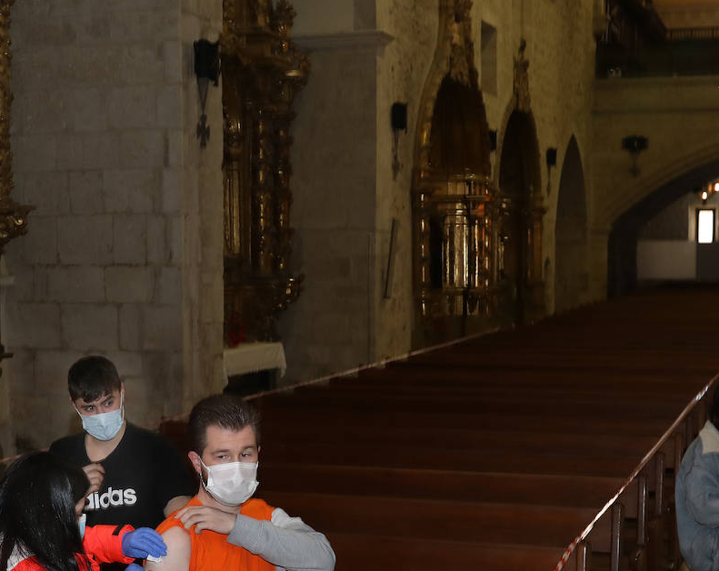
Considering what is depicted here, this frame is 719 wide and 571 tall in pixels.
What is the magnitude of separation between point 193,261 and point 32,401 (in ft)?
5.29

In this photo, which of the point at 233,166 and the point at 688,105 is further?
the point at 688,105

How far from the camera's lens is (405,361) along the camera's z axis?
11254 millimetres

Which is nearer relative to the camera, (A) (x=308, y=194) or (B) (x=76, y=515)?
(B) (x=76, y=515)

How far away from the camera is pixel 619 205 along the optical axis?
946 inches

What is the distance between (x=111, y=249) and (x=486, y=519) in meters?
4.66

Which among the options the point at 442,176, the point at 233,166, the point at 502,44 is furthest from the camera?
the point at 502,44

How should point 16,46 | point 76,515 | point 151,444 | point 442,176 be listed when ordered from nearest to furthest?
1. point 76,515
2. point 151,444
3. point 16,46
4. point 442,176

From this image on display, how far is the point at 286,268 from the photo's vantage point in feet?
41.6

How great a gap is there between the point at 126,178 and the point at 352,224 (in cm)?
421

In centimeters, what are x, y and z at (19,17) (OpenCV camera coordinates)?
(-236, -185, 907)

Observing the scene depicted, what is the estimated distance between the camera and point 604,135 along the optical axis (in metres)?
24.2

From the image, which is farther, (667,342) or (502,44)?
(502,44)

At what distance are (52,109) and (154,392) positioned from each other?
2.10 metres

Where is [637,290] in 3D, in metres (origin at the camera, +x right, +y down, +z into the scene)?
(5.89, 0.11, 27.38)

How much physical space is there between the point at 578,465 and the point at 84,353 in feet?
13.5

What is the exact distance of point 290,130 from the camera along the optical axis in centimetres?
1294

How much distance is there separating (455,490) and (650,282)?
79.8 feet

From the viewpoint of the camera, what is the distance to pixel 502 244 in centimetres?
1845

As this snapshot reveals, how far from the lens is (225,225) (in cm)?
1166

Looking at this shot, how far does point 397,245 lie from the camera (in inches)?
531

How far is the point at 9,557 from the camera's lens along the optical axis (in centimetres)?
239

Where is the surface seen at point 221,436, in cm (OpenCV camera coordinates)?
(-29, 32, 268)
